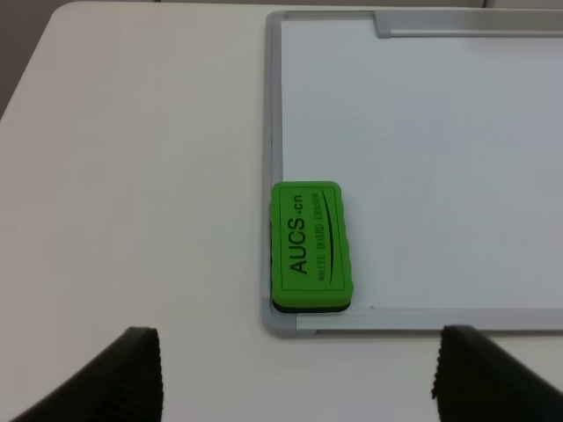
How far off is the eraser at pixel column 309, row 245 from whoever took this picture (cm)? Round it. 41 cm
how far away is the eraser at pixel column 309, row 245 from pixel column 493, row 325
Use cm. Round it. 15 cm
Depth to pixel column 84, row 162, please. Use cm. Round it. 50 cm
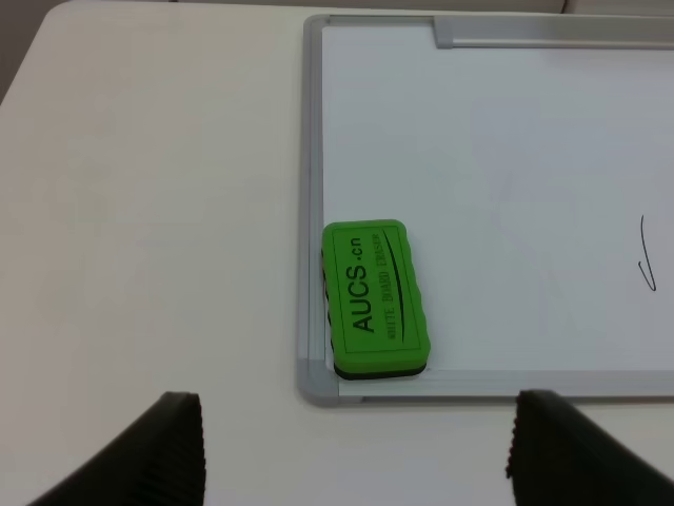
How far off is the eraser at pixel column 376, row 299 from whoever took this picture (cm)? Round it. 41 cm
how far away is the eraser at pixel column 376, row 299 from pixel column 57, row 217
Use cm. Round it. 25 cm
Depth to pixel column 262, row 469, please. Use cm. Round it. 38 cm
